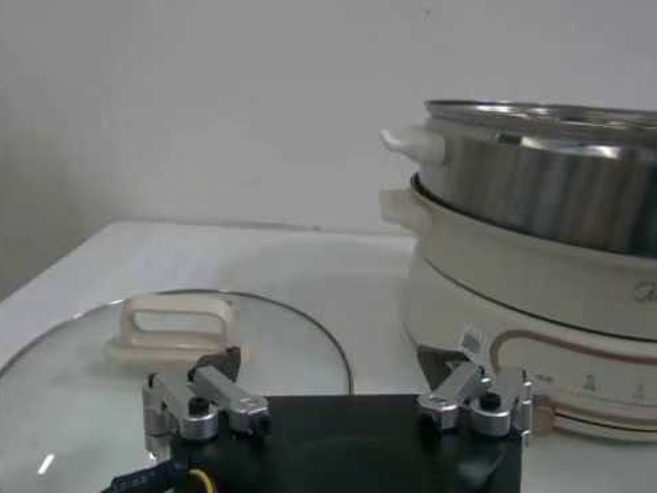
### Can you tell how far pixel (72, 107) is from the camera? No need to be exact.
64 centimetres

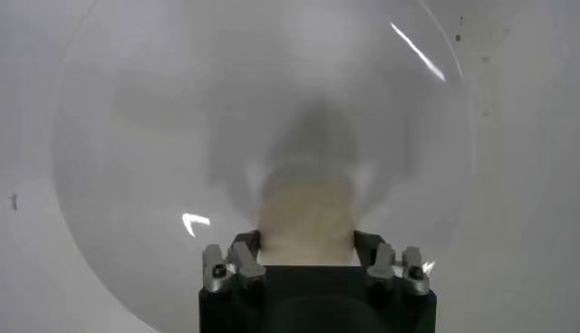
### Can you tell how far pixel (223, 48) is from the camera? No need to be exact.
23 centimetres

